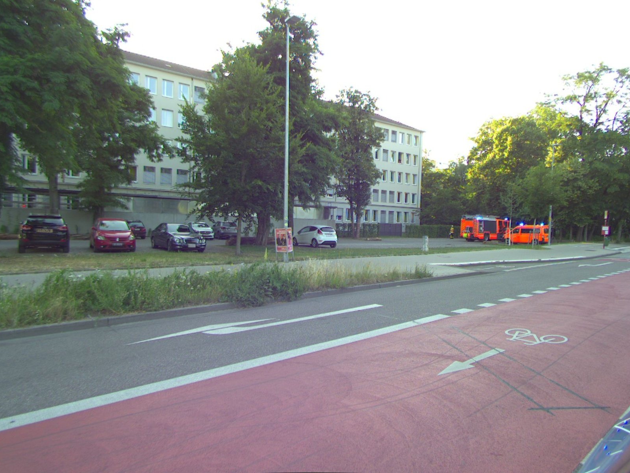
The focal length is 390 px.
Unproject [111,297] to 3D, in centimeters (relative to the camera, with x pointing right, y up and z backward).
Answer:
(-358, -102, -684)

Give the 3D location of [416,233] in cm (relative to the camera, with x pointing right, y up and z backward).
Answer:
(1407, 38, -5433)

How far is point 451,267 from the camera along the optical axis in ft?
48.4

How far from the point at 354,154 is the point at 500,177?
1162 inches

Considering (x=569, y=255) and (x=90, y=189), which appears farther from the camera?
(x=90, y=189)

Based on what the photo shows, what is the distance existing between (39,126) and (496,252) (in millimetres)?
22567

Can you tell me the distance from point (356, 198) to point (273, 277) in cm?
3592

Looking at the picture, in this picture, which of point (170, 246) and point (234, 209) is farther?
point (170, 246)

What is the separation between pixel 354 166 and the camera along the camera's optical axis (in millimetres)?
42662

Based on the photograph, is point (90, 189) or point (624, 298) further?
point (90, 189)

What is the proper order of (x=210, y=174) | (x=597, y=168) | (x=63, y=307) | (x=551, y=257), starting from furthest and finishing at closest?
(x=597, y=168)
(x=551, y=257)
(x=210, y=174)
(x=63, y=307)

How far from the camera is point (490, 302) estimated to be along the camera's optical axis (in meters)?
8.35

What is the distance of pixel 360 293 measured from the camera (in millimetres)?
9329

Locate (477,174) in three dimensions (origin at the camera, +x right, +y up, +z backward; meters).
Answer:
(30.37, 11.29, -73.38)

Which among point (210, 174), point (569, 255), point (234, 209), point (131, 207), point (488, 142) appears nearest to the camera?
point (234, 209)

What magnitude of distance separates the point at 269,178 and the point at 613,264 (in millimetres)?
16475

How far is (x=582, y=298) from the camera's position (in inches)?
349

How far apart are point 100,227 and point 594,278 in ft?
66.2

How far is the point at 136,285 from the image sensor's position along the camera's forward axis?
716cm

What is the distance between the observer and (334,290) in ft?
31.5

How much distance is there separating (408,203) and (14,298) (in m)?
64.2

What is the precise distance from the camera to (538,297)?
9.11 m

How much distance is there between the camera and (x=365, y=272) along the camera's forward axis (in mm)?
11219
